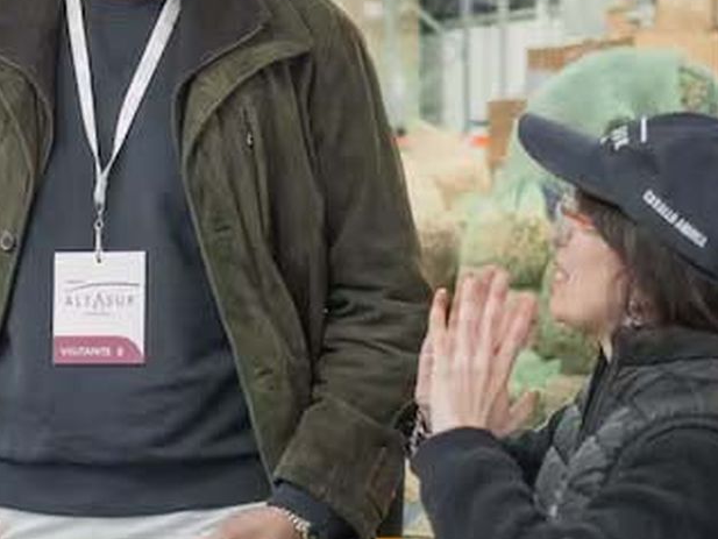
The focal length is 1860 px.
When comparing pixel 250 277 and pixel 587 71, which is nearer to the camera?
pixel 250 277

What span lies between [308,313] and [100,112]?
0.35 m

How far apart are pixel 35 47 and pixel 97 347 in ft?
1.20

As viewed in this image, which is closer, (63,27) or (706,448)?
(706,448)

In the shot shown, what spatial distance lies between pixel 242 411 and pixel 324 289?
0.20 meters

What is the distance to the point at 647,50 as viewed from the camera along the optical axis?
4.60 metres

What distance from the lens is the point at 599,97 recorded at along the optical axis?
4.46 metres

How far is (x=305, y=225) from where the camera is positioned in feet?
7.26

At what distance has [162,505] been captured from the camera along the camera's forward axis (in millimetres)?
2103

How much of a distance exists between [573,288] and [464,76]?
29.0 feet

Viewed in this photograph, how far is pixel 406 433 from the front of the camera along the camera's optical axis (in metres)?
2.36

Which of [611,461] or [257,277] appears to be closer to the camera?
[611,461]

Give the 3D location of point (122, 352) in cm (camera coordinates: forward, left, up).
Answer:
(211, 27, -9)

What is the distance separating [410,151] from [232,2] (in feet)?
17.7

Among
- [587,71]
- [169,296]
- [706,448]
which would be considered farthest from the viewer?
[587,71]

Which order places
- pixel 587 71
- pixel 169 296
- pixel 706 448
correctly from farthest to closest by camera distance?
1. pixel 587 71
2. pixel 169 296
3. pixel 706 448

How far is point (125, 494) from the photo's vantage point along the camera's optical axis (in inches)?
82.5

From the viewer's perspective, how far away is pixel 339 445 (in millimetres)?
2138

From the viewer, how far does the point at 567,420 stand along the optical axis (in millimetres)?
2066

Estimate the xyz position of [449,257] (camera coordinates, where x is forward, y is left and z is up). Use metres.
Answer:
(5.35, -0.26, 0.03)

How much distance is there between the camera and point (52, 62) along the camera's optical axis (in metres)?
2.19

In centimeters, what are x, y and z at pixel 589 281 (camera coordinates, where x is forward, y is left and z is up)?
(192, -23, -1)

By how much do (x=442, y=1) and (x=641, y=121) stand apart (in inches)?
457
